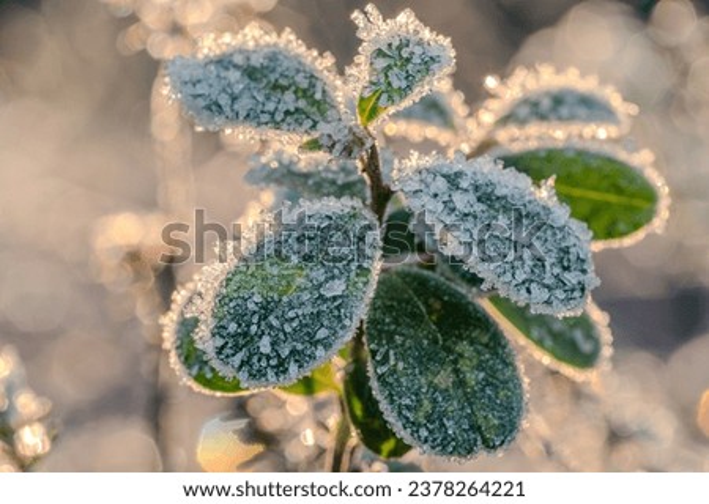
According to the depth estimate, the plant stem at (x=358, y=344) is 15 centimeters from the camera.
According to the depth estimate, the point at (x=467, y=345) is 14 centimeters from the camera.
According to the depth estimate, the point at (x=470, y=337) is 14 centimeters from the camera.
